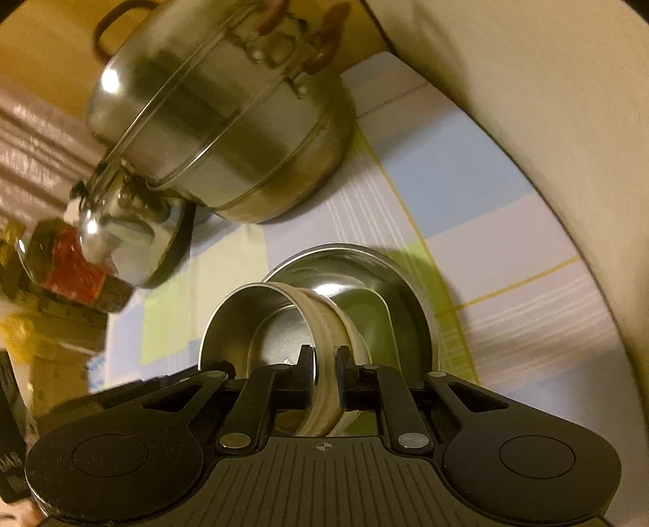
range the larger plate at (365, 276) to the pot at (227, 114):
194 mm
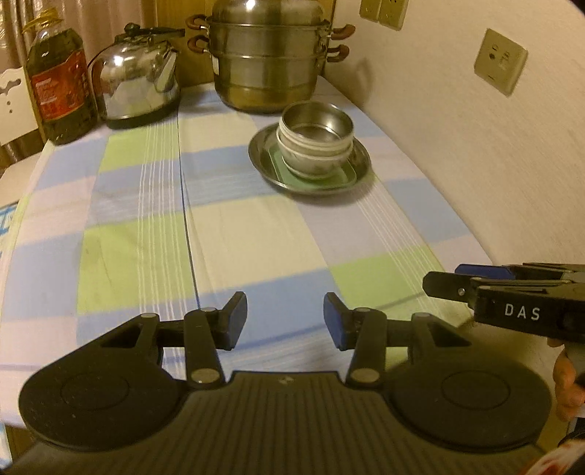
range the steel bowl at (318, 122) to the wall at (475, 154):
292 mm
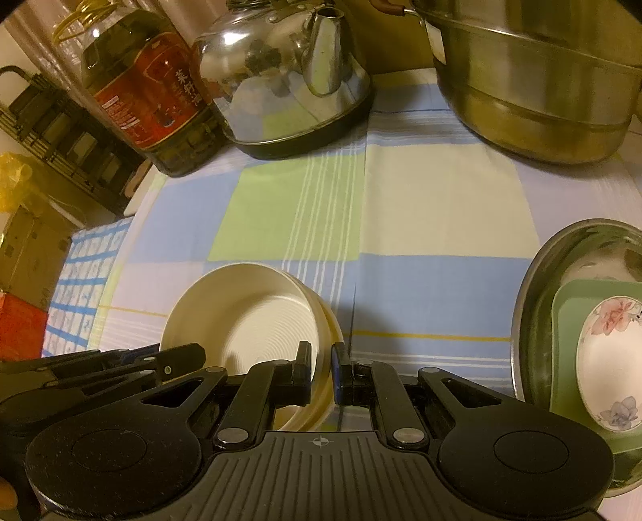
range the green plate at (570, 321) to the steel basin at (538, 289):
48 mm
